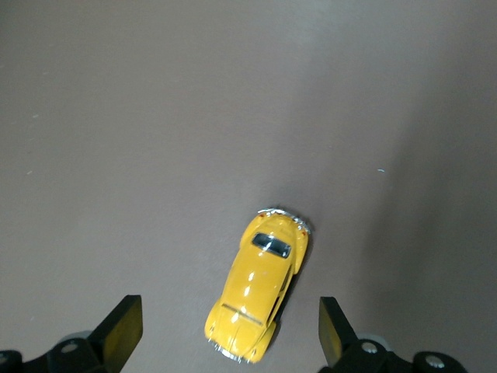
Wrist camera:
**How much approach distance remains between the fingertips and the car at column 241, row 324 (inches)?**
1.0 inches

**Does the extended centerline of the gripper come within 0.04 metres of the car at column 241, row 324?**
yes

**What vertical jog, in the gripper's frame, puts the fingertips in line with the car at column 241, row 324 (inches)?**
1.0 inches down

